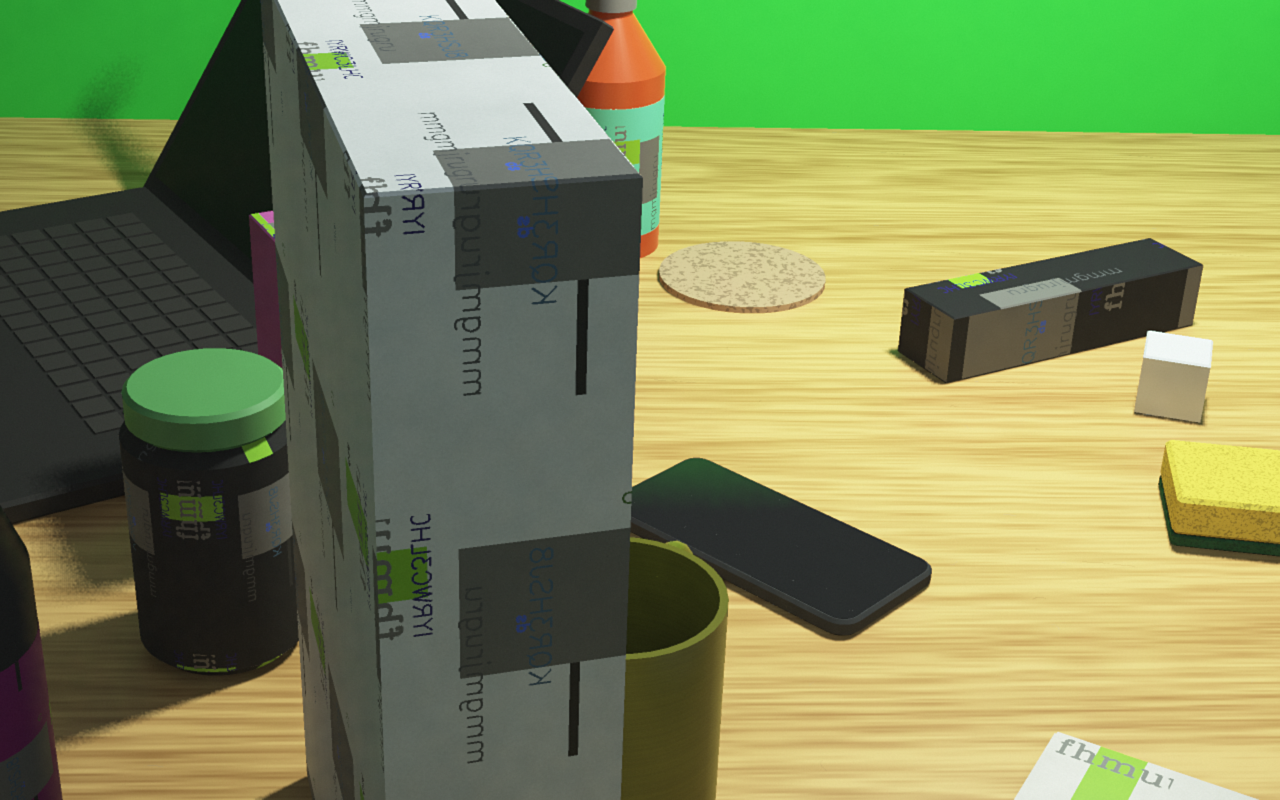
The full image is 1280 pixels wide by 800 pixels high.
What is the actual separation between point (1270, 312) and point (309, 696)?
0.676 meters

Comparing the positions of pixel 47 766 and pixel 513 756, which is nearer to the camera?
pixel 513 756

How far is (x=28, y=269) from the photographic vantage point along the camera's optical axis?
3.457 ft

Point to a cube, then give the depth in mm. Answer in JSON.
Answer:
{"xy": [1174, 376], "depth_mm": 951}

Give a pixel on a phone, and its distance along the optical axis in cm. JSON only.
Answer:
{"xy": [777, 546], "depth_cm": 82.1}

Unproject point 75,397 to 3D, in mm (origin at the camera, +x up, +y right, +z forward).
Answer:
(1, -277, 915)

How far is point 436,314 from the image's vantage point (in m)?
0.400

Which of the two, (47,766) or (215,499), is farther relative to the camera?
(215,499)

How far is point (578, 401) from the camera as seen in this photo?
42.0cm

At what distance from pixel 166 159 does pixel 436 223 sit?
2.696 feet

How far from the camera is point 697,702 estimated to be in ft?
2.070

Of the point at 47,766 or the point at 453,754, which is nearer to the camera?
the point at 453,754

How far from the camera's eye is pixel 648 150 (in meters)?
1.100

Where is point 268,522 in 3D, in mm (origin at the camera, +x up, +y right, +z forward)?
(-47, -141, 710)

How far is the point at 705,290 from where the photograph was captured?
1079 millimetres

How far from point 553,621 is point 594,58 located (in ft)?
1.658

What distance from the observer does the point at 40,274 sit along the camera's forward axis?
3.430 ft

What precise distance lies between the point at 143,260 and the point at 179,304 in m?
0.069

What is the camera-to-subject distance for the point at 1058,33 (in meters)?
1.335
